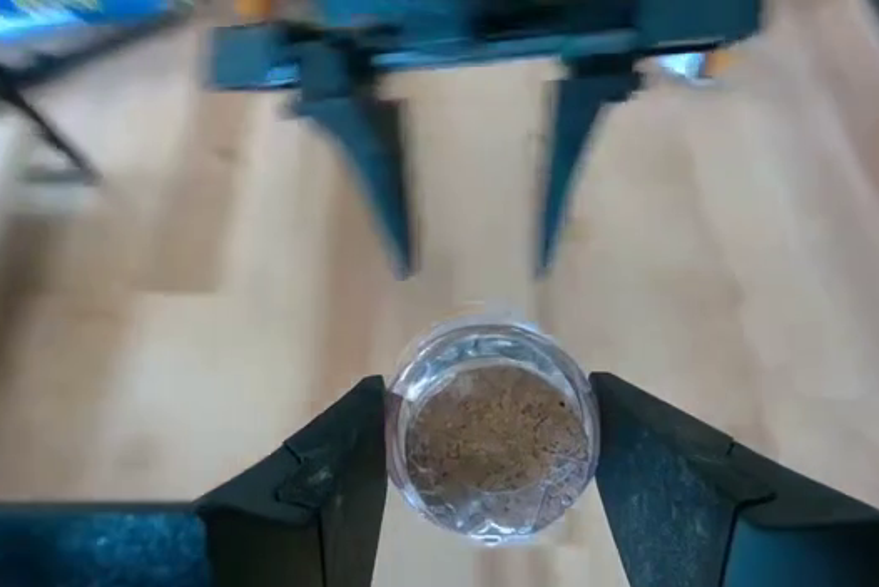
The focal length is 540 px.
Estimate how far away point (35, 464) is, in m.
0.249
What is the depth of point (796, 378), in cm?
24.7
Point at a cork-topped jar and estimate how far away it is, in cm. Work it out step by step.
Location: (492, 412)
Opposite edges: (492, 318), (492, 542)
Size in the image = 542 − 318 = 224 px
Actual size ≈ 3.9 cm
Depth = focal length × actual size ÷ size in the image = 540 × 3.9 ÷ 224 = 9.4 cm
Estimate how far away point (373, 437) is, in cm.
8.2
